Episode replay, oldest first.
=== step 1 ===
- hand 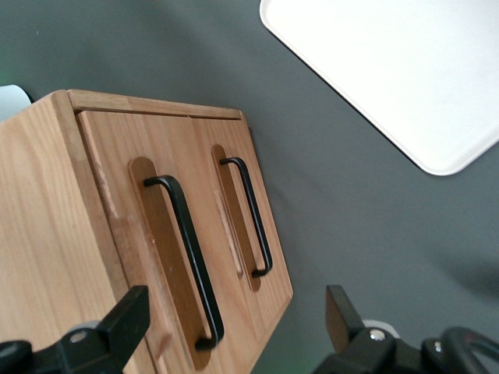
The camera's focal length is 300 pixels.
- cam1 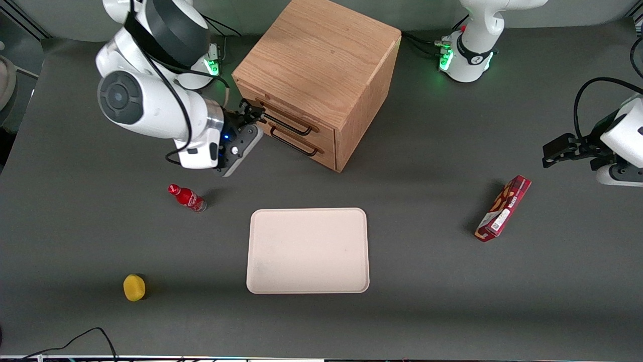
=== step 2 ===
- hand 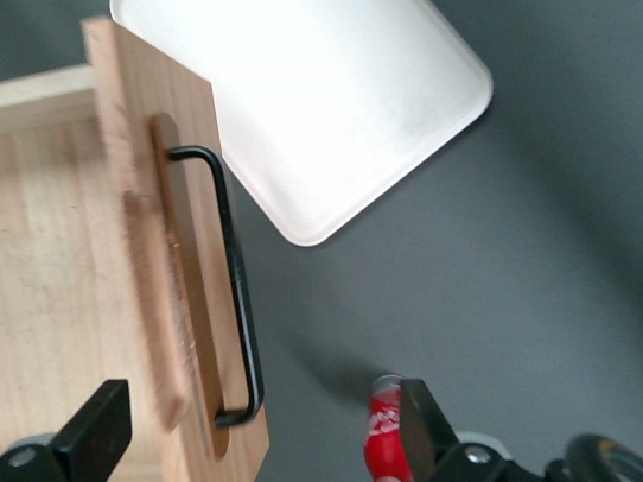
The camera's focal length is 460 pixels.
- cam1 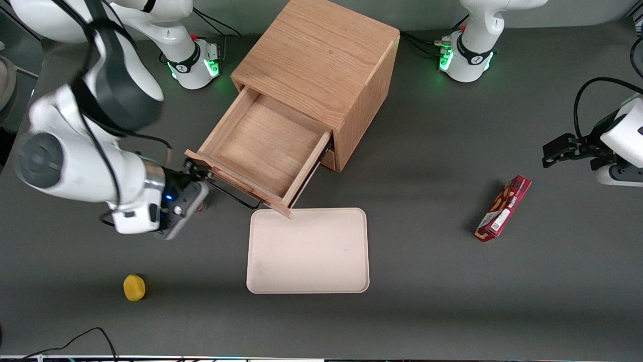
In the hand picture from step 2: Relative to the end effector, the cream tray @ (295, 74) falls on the right.
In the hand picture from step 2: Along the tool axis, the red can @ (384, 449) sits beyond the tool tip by 22.4cm.
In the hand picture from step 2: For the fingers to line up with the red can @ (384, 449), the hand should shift 9.2cm to the right.
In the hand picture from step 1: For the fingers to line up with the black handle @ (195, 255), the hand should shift 4.4cm to the left.
